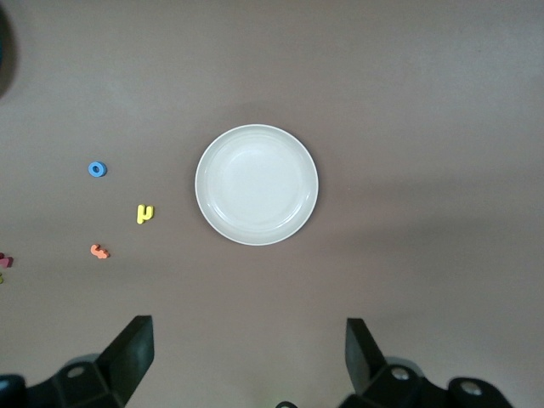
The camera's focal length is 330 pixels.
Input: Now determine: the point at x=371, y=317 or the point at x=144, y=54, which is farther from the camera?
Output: Probably the point at x=371, y=317.
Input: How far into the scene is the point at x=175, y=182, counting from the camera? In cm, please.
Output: I'd estimate 55.6 centimeters.
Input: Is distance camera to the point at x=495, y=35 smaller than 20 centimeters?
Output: no
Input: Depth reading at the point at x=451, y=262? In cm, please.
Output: I'd say 58.5 centimeters.
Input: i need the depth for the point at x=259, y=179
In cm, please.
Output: Its depth is about 54.9 centimeters.
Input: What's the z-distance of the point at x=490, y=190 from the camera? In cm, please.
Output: I'd estimate 55.6 centimeters.
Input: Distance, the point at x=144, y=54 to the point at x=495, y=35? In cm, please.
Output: Best guess: 54.4 centimeters.
